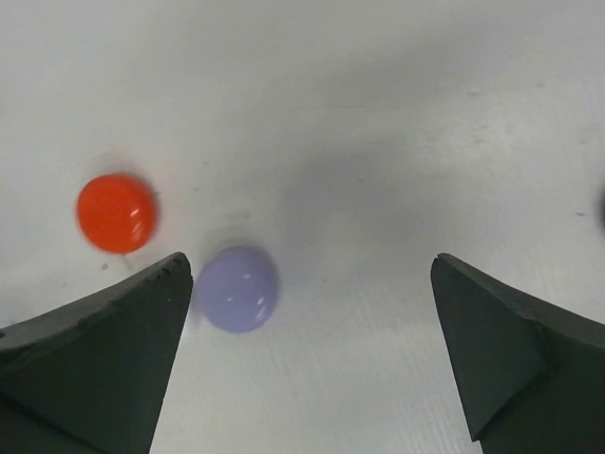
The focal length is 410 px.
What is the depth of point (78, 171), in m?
0.261
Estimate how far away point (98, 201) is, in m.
0.240
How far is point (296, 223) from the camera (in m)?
0.241
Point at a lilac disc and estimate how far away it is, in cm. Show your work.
Pixel: (238, 283)
Endpoints: (209, 320), (269, 259)
Span in the image = √((269 − 209)² + (320 − 259)²) = 86 px
Real span ≈ 4.9 cm
Depth = focal length × real span ÷ span in the image = 410 × 4.9 ÷ 86 = 23.4 cm
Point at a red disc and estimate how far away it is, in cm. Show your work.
Pixel: (116, 211)
Endpoints: (77, 214), (156, 214)
Span in the image = 156 − 77 = 79 px
Real span ≈ 4.8 cm
Depth = focal length × real span ÷ span in the image = 410 × 4.8 ÷ 79 = 24.9 cm
